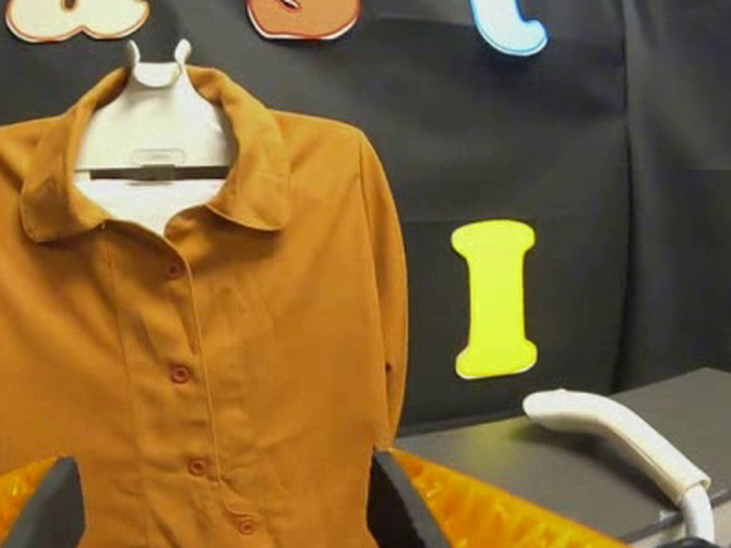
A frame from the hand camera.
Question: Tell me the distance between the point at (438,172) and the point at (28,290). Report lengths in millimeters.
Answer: 744mm

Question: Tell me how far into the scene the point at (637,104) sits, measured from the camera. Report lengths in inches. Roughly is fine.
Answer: 45in

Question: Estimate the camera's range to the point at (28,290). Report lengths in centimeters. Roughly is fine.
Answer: 43cm

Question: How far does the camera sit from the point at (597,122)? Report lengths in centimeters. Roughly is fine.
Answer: 113cm

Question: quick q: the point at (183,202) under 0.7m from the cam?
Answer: yes

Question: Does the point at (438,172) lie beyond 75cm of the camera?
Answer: yes

